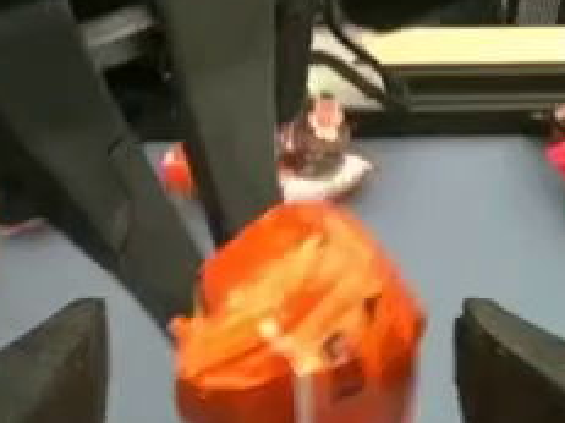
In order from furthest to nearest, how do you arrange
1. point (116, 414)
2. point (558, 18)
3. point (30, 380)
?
point (558, 18), point (116, 414), point (30, 380)

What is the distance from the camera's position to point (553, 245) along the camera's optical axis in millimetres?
418

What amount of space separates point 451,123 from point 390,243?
12.8 cm

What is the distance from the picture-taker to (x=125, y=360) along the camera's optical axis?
1.102 feet

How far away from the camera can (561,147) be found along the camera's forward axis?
0.45 meters

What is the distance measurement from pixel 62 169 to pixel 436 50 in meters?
0.52

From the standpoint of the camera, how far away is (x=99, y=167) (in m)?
0.13

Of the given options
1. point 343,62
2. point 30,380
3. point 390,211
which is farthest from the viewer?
point 343,62

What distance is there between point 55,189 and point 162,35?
0.108 feet

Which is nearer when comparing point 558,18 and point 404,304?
point 404,304

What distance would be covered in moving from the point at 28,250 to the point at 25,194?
0.860ft

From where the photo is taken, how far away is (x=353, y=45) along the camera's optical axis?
495mm

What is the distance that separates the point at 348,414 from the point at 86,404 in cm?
3.2

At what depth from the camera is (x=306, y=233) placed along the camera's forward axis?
4.10 inches

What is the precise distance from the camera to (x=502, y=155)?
1.614 feet

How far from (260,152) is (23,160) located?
4.1cm

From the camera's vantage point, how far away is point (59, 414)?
0.08 m

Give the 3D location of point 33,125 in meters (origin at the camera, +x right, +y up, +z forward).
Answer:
(-0.042, 0.014, 0.129)

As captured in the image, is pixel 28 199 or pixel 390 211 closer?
pixel 28 199

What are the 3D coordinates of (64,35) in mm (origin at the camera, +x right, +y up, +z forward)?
(-37, 30, 131)

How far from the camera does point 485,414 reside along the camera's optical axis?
96mm

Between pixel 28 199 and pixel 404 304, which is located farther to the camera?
pixel 28 199

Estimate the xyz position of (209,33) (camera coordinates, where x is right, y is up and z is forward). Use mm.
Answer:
(-13, 31, 137)
